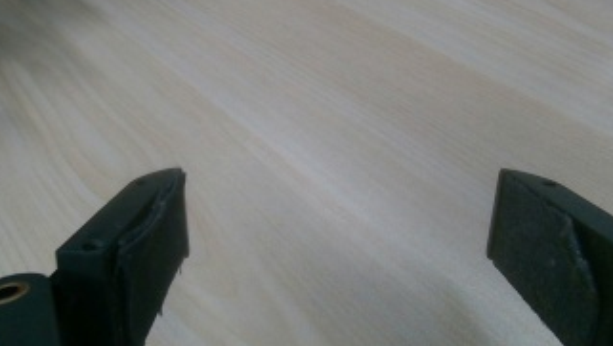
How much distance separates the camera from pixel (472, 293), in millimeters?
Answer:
Looking through the camera, pixel (472, 293) is about 126 millimeters away.
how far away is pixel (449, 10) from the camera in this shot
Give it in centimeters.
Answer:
From where the picture was taken, pixel (449, 10) is about 18.7 centimeters away.
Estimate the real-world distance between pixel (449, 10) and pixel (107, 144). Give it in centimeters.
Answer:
Taking depth into account, pixel (449, 10) and pixel (107, 144) are 16.3 centimeters apart.
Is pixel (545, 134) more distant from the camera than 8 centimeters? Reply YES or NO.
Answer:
YES
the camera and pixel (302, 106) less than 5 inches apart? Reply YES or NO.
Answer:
NO
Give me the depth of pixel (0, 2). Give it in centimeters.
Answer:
The distance between the lens and pixel (0, 2) is 24.3 centimeters.
